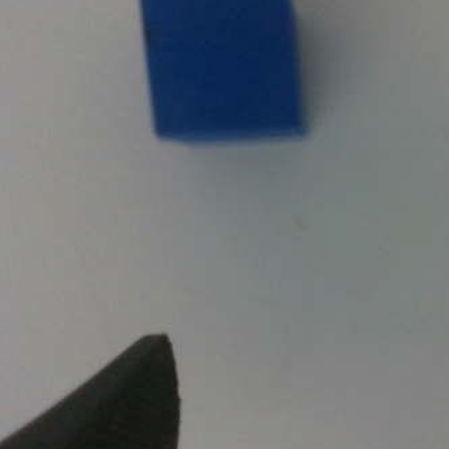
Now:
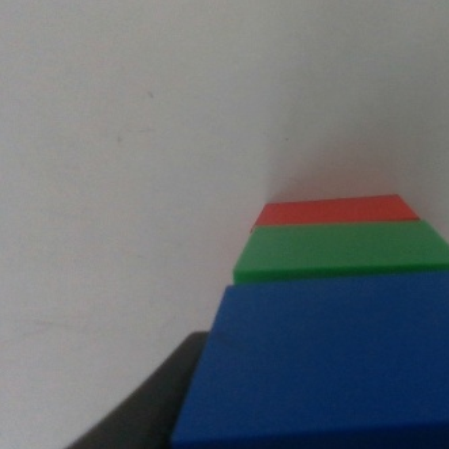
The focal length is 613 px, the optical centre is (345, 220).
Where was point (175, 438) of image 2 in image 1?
on the gripper
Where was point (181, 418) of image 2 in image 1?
on the gripper
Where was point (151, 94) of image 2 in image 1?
out of view
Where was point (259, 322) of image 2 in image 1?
moved
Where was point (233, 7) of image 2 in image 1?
out of view
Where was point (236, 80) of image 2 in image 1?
out of view
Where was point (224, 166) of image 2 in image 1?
out of view
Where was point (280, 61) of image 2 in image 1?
out of view
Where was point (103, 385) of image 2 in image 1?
out of view
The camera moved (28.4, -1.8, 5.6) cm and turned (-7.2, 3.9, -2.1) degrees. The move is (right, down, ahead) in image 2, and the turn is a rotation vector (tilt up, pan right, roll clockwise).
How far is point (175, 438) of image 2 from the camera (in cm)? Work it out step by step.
Same point in image 1: it moves with the camera, so can't triangulate
Estimated depth ≈ 8.8 cm
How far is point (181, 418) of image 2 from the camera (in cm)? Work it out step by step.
Same point in image 1: it moves with the camera, so can't triangulate
Estimated depth ≈ 9.1 cm
